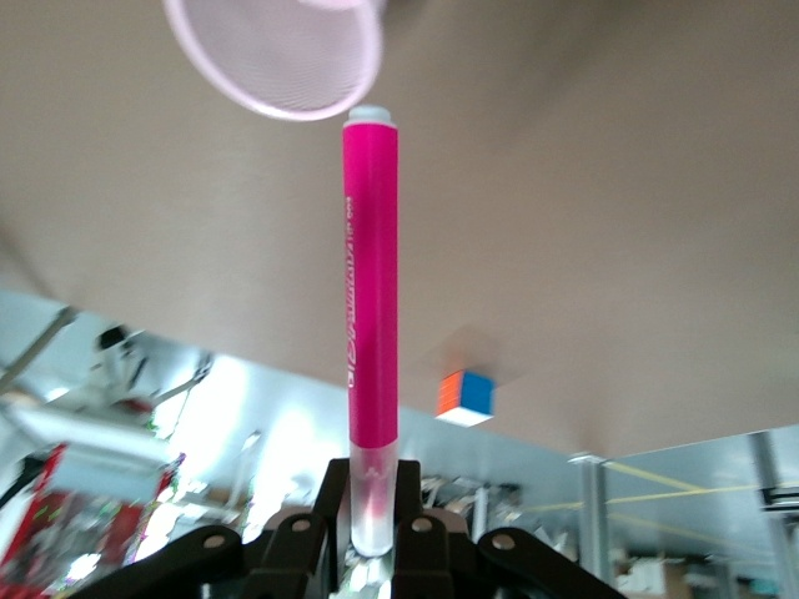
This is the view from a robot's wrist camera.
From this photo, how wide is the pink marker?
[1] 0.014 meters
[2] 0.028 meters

[1] 0.014 meters

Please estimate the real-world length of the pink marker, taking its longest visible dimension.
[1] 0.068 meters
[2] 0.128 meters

[2] 0.128 meters

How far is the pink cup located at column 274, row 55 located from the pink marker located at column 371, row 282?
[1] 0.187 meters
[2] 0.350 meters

[1] 0.187 meters

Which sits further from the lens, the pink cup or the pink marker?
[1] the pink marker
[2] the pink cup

[2] the pink cup

